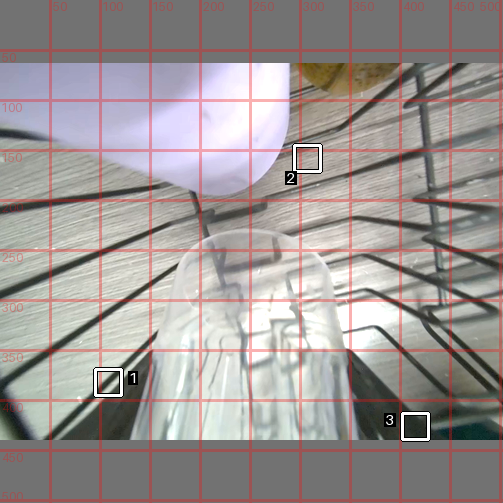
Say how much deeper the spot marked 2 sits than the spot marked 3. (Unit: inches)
3.4 inches

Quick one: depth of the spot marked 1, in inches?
7.1 inches

